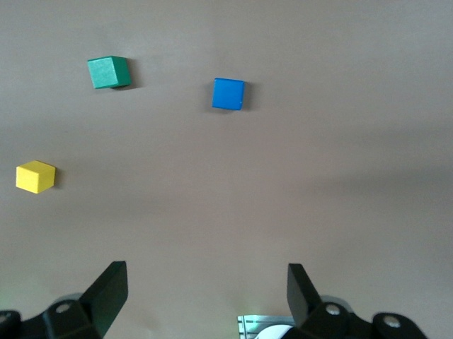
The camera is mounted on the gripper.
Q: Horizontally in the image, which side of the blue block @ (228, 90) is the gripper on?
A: Left
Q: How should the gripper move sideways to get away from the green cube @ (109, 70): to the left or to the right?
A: Right
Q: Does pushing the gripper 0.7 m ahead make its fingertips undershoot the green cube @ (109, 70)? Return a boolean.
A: False
